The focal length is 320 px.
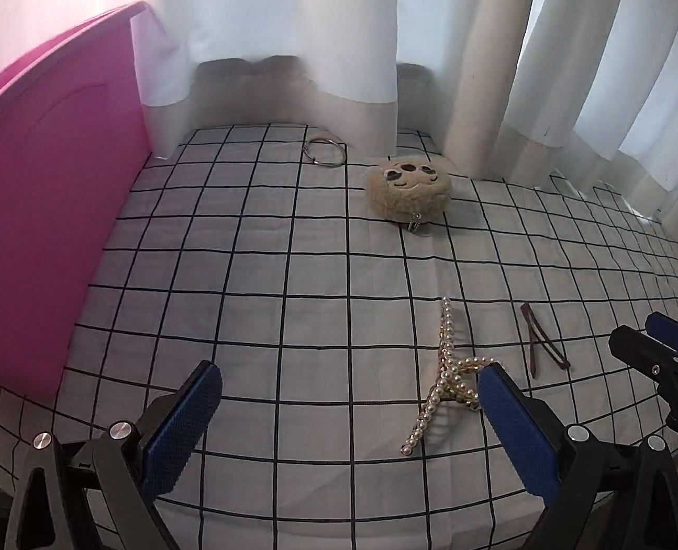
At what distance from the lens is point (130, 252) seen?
0.248 metres

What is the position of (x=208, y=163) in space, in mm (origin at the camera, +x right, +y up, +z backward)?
(-142, 121, -314)

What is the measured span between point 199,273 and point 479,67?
1.003ft

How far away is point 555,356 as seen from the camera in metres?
0.223

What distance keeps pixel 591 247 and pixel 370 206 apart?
0.909ft

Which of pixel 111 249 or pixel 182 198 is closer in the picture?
pixel 111 249

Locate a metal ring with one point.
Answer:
(323,153)

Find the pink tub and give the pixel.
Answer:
(31, 196)

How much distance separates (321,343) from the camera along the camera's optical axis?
0.220 metres

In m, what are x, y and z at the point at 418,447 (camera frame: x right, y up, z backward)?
(0.051, -0.113, -0.184)

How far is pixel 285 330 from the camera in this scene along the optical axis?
22.3 cm

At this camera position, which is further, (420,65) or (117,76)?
(420,65)

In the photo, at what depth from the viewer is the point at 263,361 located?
0.210m

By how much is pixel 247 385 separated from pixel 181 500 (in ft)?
0.315

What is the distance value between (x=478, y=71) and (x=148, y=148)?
0.366 meters

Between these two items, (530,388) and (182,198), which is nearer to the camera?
(530,388)

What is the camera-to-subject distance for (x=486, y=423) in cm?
19.3

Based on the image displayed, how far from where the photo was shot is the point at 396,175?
26.3 cm

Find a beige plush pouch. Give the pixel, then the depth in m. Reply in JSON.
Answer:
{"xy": [411, 191], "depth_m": 0.252}

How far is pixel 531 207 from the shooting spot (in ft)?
1.045
